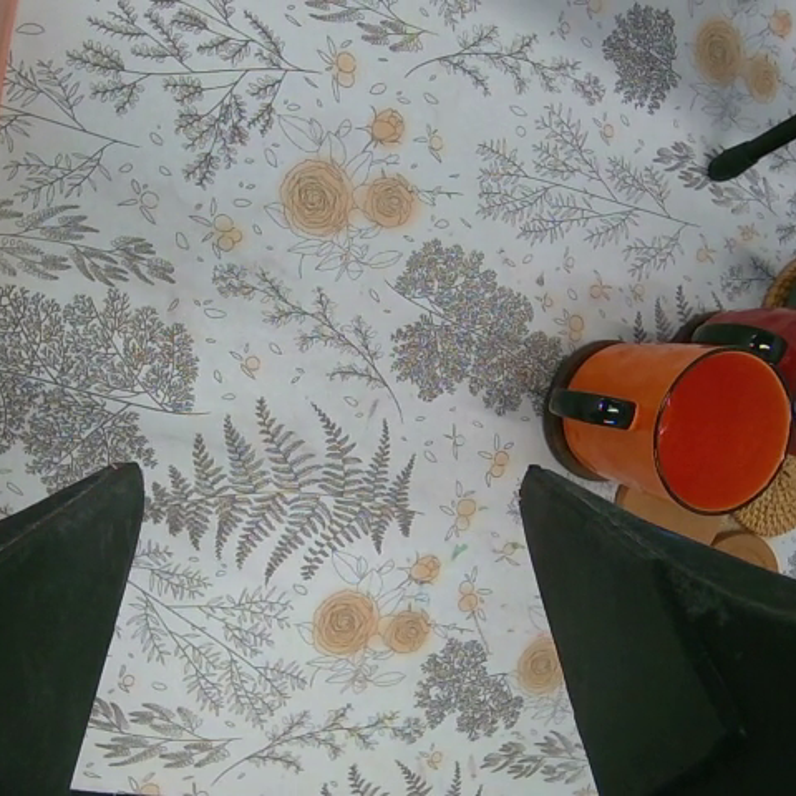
Operator: If only the left half of the picture were kept, would the part of the woven rattan coaster at pixel x=788, y=501 be cropped out?
A) yes
B) no
Robot: A)
Operator: On which side should I place a label so it sits over the orange cup, left or right?
A) right
B) left
Robot: A)
Operator: Laying a cloth over one half of the frame, right or left, which half leaves the orange cup uncovered?
A) left
B) right
Robot: A)
